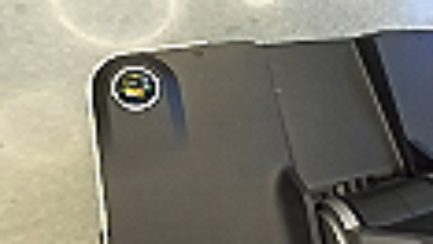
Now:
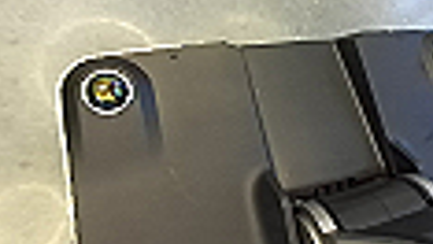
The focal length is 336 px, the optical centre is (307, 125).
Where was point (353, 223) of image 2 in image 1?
[375, 220]
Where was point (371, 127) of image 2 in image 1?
[390, 125]
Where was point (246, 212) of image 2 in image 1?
[268, 207]
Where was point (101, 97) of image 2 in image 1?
[130, 93]
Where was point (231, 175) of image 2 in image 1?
[254, 170]
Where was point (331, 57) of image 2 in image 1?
[349, 55]
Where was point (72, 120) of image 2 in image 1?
[101, 114]
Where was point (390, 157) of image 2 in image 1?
[408, 154]
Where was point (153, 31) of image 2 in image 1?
[173, 29]
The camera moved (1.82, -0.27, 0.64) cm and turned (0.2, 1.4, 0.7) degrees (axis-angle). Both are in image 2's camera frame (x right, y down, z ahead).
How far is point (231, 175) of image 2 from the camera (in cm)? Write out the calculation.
Same point in image 1: (254, 170)
Lens distortion: small
Corrected for the turn = (254, 170) rotated by (-0.2, -1.4, -0.7) degrees = (246, 172)
Shift in x = 246 - 231 = 15 px
Pixels from centre = 246 - 307 = -61 px
Depth = (focal length · move right - pixels from centre · move ahead) / shift = (336 · 1.82 - (-61) · 0.64) / 15 = (611.52 - (-39.04)) / 15 = 650.56 / 15 = 43.4 cm
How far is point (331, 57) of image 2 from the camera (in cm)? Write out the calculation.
Same point in image 1: (349, 55)
Lens distortion: small
Corrected for the turn = (349, 55) rotated by (-0.2, -1.4, -0.7) degrees = (340, 56)
Shift in x = 340 - 331 = 9 px, too small to triangulate
Estimated depth ≈ 58.2 cm
